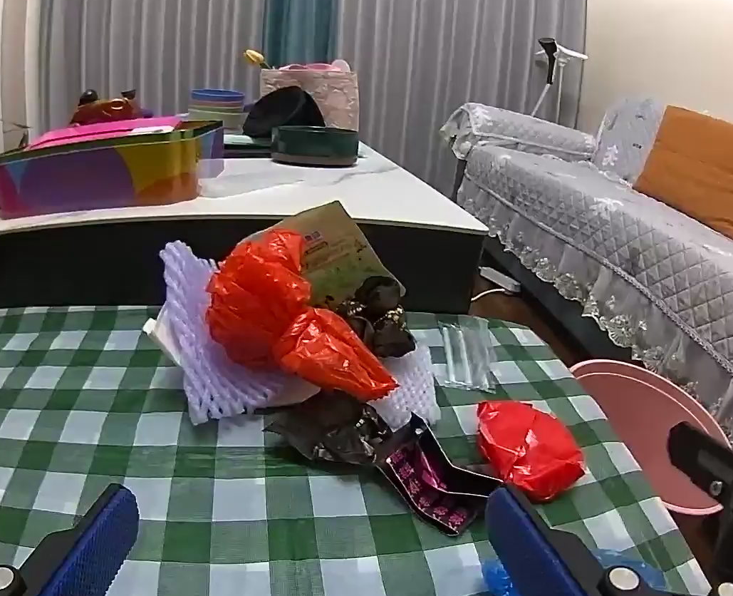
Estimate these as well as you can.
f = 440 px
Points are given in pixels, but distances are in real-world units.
spatial distance the spot at pixel column 298, row 527 to the spot at pixel column 558, row 525: 16cm.
depth order the spot at pixel column 66, row 232 vs the spot at pixel column 257, row 367 - farther: The spot at pixel column 66, row 232.
the spot at pixel column 298, row 527 depth: 21cm.
depth reading for the spot at pixel column 355, row 12: 189cm.
